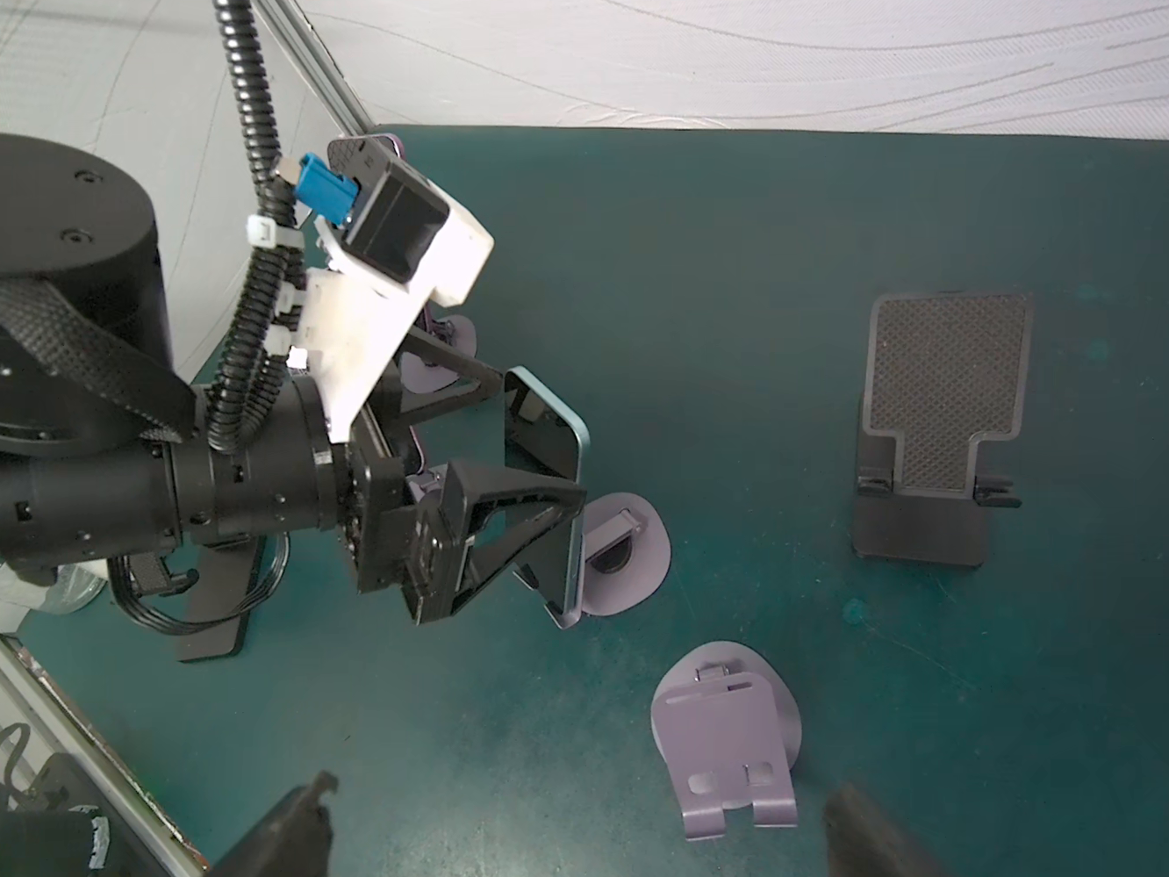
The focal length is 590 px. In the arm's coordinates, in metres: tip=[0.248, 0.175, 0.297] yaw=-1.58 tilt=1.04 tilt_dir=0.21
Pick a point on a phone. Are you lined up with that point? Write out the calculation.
Phone: at (548, 439)
Where the gripper would land, going straight down: (747, 839)
Gap right in the image: about -0.063 m
Gap up in the image: about 0.173 m
Image right, in the arm's axes = (cos(yaw), sin(yaw)) = (cos(-1.58), sin(-1.58)) = (-0.009, -1.000)
Image up, in the arm's axes = (-sin(yaw), cos(yaw)) = (1.000, -0.009)
Move = gap right * image right + gap up * image up = -0.063 * (-0.009, -1.000) + 0.173 * (1.000, -0.009) = (0.174, 0.061) m
Goal = tip + move = (0.248, 0.175) + (0.174, 0.061) = (0.422, 0.236) m
Distance to move = sqrt(0.174^2 + 0.061^2) = 0.184 m
Lined up (within 0.02 m)? 0.184 >= 0.02, so no
